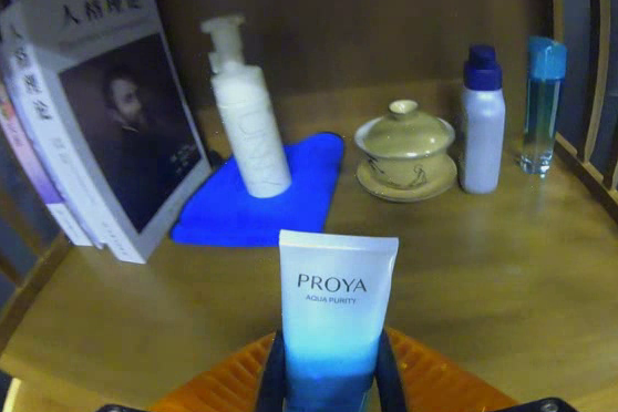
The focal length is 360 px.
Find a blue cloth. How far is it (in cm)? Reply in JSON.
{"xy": [230, 218], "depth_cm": 30.0}
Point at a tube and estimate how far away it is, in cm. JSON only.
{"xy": [339, 268], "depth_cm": 10.5}
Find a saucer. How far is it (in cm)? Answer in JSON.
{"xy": [402, 196], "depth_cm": 30.3}
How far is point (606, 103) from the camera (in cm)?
24.7
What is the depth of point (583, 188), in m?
0.28
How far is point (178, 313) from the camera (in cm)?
23.9
